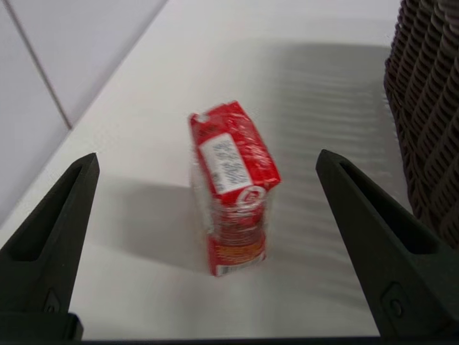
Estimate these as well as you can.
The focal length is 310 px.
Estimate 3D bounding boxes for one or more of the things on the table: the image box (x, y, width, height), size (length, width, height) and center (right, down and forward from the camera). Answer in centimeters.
1. red white box: [189, 102, 92, 174]; [4.9, 3.2, 9.5]; [-0.2, 1.9, 16.3] cm

